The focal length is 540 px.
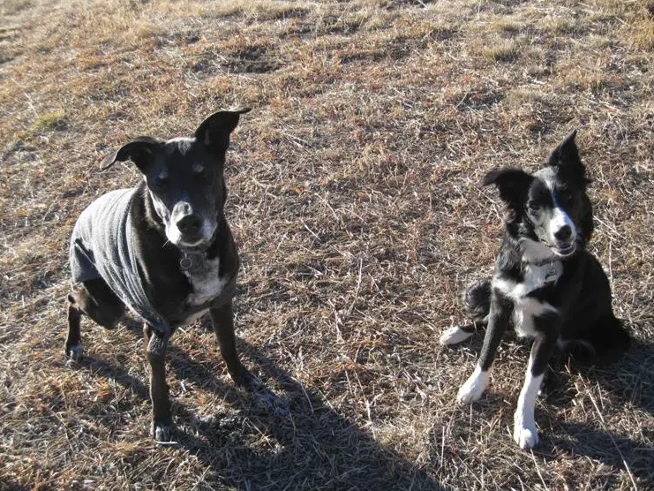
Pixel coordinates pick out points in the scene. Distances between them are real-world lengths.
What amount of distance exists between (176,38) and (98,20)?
105 inches

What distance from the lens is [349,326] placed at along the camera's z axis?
4.04 metres

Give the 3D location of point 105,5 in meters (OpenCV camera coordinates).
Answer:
(-4.90, -5.30, 11.85)

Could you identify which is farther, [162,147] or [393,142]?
[393,142]

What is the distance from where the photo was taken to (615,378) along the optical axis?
340cm

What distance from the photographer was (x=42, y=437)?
3463mm

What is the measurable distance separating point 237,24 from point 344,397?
7795 mm

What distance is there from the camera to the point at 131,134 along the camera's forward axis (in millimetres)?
6835

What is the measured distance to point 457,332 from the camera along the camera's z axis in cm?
375

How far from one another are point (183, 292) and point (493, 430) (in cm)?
202

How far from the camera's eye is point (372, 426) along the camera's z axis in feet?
11.0

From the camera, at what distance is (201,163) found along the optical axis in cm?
302

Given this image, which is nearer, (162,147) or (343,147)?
(162,147)

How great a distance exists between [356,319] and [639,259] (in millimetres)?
2281

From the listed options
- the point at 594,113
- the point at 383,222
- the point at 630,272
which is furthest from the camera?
the point at 594,113

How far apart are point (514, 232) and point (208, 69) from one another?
627cm

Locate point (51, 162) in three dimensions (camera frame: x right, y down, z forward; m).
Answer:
(-3.34, -1.01, 6.53)

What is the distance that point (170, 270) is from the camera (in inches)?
118

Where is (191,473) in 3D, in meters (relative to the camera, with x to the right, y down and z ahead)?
(-0.80, 1.35, 3.19)

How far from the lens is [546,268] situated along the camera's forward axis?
3039 millimetres

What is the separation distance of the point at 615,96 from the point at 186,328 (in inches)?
208

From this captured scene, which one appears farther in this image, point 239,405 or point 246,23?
point 246,23

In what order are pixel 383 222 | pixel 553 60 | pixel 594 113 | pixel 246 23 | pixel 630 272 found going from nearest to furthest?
pixel 630 272, pixel 383 222, pixel 594 113, pixel 553 60, pixel 246 23
